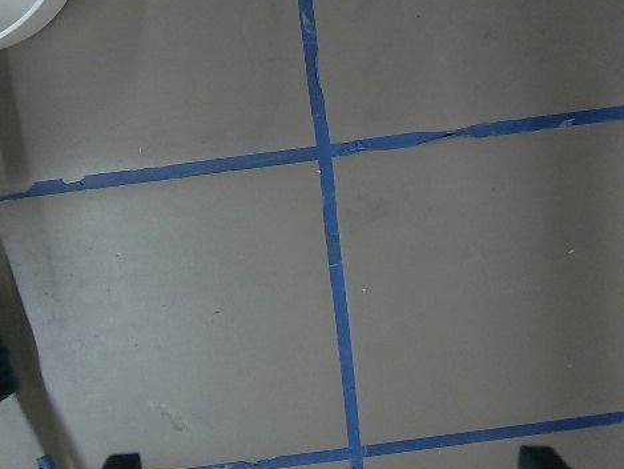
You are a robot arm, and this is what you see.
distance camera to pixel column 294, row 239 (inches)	18.4
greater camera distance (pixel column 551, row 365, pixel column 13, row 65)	pixel column 551, row 365
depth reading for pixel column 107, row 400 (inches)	18.7
